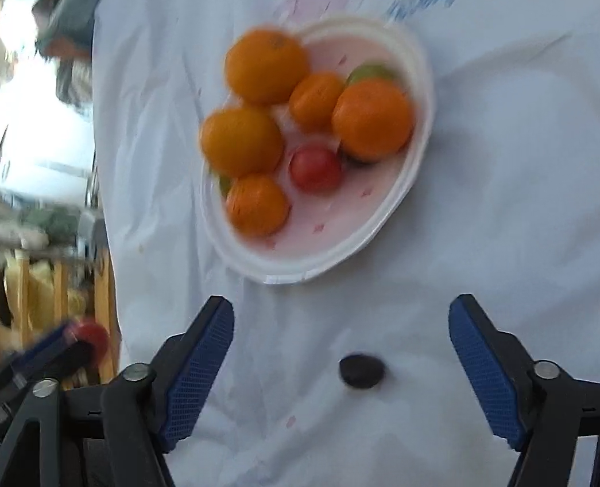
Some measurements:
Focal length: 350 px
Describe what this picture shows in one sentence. A gripper with two dark, blue-padded fingers is held over a white cloth, where a small dark oval object lies near a white-rimmed bowl of orange, red and green round fruit-like items.
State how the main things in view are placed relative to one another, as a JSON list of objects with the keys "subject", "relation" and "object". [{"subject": "orange round fruits", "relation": "in", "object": "bowl"}, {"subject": "red round item", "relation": "in", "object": "bowl"}, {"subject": "bowl", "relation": "on", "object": "white cloth"}, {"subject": "small dark oval object", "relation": "on", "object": "white cloth"}]
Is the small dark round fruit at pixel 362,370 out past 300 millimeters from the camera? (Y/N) N
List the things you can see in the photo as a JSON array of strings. ["white cloth", "bowl with a white rim", "orange round fruits", "red round item", "green items", "small dark oval object", "gripper fingers with blue pads", "blurry background clutter"]
